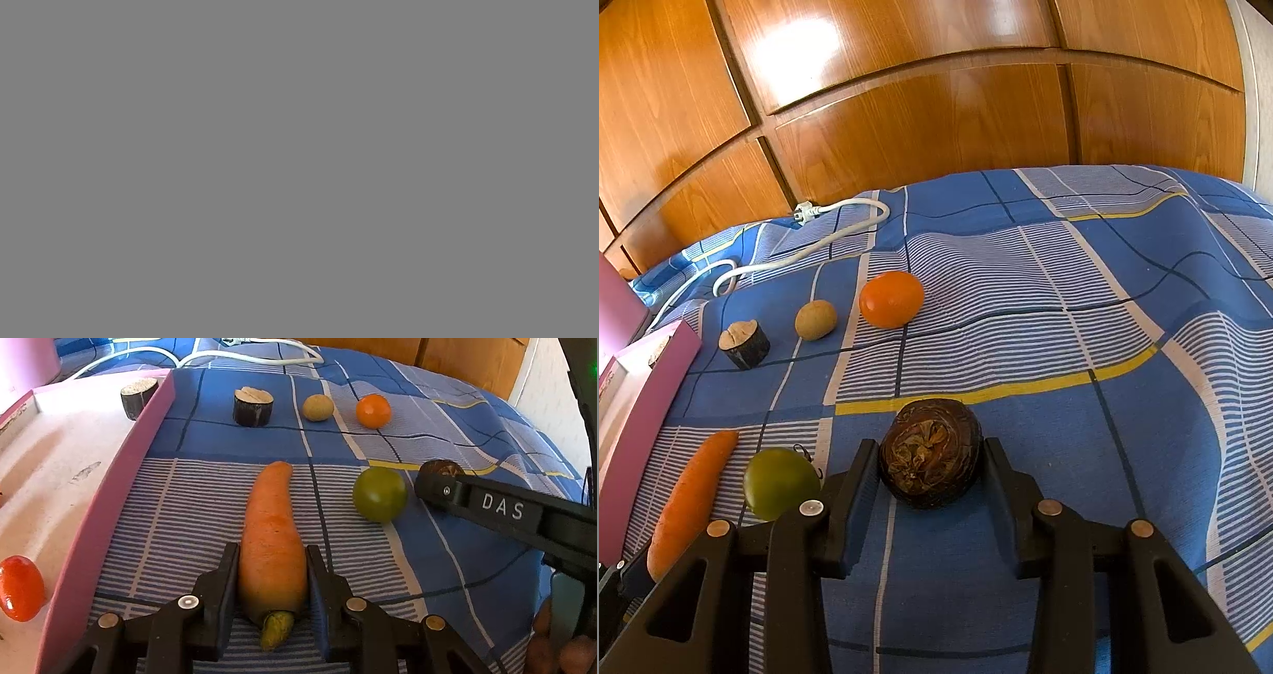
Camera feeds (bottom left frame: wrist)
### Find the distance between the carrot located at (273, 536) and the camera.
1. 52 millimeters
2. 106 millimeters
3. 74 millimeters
2.

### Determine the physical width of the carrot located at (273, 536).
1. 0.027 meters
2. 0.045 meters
1.

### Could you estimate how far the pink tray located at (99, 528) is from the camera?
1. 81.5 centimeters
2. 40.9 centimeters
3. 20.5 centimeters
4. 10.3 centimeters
4.

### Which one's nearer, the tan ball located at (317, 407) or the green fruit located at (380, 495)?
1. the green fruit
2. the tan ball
1.

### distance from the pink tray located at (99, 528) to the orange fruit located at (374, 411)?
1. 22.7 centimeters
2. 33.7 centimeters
1.

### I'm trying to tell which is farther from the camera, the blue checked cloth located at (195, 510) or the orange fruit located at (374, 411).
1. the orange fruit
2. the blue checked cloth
1.

